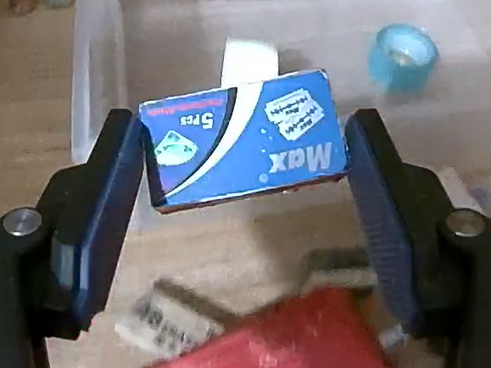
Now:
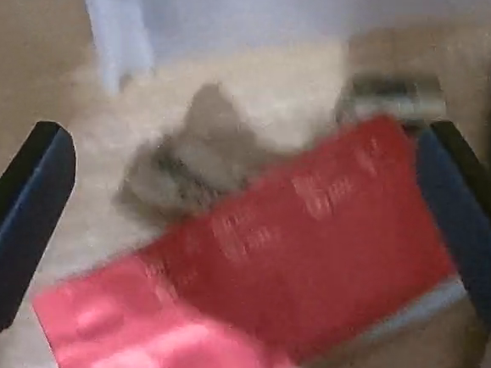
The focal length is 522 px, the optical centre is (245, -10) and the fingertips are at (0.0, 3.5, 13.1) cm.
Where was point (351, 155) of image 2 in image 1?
[300, 321]
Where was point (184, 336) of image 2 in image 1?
out of view
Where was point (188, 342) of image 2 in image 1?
out of view
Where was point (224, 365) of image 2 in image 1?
out of view
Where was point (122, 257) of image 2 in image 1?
out of view
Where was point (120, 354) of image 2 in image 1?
out of view
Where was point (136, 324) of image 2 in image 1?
out of view
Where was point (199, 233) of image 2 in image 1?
out of view
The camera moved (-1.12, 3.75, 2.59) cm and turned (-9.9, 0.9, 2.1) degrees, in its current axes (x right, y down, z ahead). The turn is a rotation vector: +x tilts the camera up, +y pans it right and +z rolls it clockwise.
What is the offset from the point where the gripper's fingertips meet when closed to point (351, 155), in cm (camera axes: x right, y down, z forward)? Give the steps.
In image 1: (300, 321)
Lens distortion: too large to triangulate
Depth by eye ≈ 14.4 cm
Right of the camera ≈ 3.1 cm
Down from the camera ≈ 4.8 cm
Offset = (right, down, depth) - fingertips = (3.1, 4.8, 14.4) - (0.0, 3.5, 13.1) = (3.1, 1.3, 1.3) cm
Between the fingers? maybe
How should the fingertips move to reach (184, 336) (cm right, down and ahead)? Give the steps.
In image 1: out of view, so can't triangulate
Depth by eye ≈ 12.0 cm
Right of the camera ≈ -1.7 cm
Down from the camera ≈ 9.5 cm
Offset = (right, down, depth) - fingertips = (-1.7, 9.5, 12.0) - (0.0, 3.5, 13.1) = (-1.7, 6.0, -1.1) cm
Between the fingers? no
